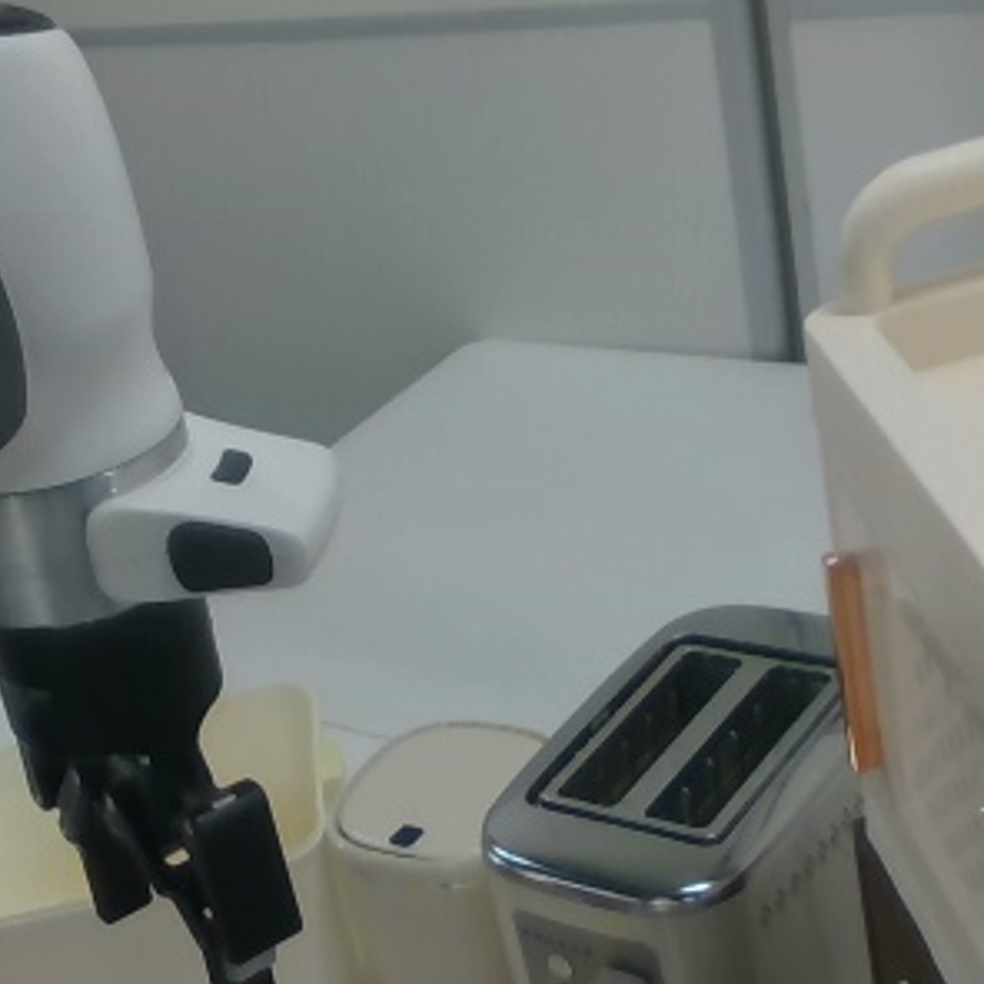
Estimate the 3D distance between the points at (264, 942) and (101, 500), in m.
0.160
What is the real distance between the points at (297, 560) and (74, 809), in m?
0.163
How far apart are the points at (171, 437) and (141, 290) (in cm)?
4.7
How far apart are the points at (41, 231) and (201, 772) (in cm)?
19.2
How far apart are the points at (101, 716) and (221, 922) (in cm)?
7.9
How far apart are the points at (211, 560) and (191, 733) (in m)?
0.075
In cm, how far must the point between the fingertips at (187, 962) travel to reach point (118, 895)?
4.5
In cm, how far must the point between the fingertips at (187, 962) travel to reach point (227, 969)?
5.9
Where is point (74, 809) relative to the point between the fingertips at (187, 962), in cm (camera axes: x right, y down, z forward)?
-3.8, -5.8, -2.6
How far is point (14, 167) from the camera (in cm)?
55.6
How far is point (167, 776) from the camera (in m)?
0.668
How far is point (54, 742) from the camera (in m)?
0.660
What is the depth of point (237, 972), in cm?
69.3
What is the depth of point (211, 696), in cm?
67.5
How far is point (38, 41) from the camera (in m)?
0.556
